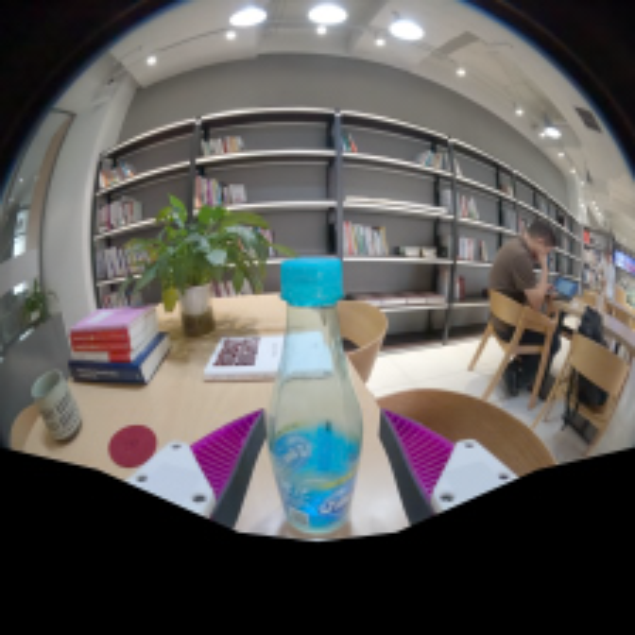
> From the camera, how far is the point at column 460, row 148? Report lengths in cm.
177.9
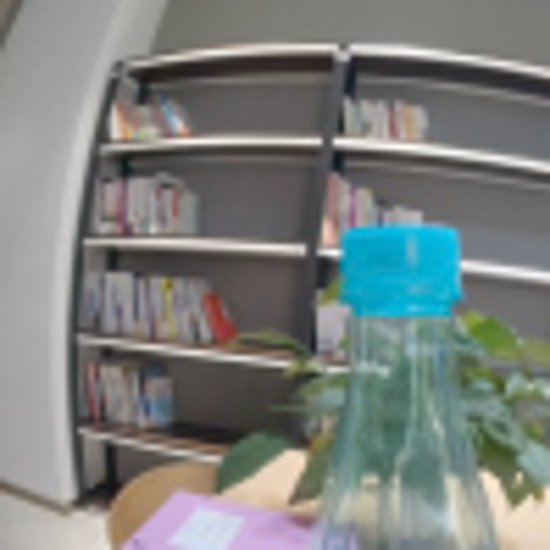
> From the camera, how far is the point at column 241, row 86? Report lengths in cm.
220.7
